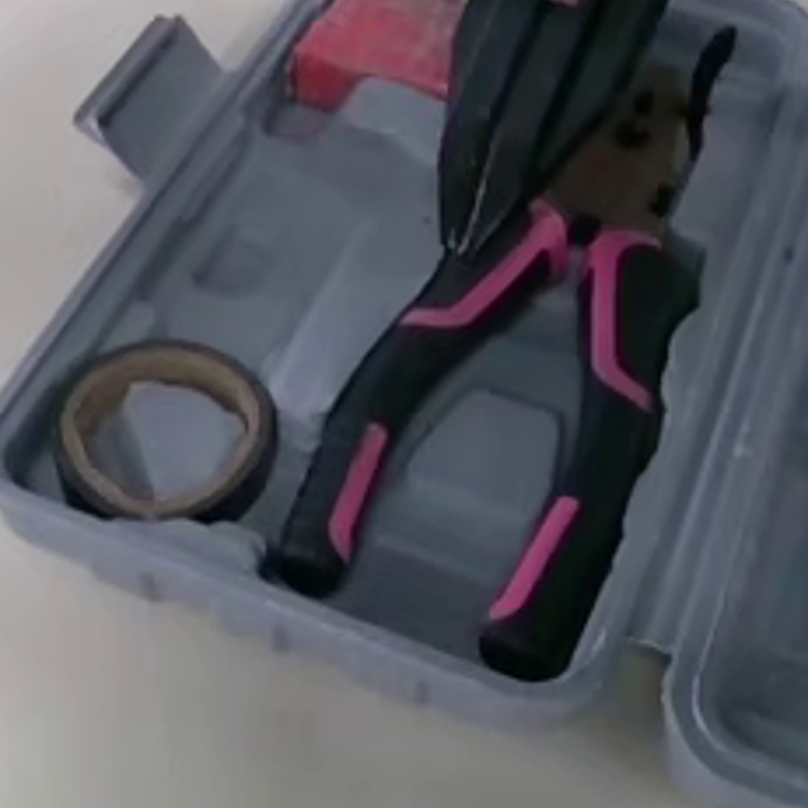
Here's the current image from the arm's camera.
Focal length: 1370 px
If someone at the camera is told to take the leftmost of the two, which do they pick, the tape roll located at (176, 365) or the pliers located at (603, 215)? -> the tape roll
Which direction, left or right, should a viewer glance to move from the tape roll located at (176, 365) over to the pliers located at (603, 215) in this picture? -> right
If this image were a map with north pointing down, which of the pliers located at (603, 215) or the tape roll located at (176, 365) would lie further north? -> the tape roll
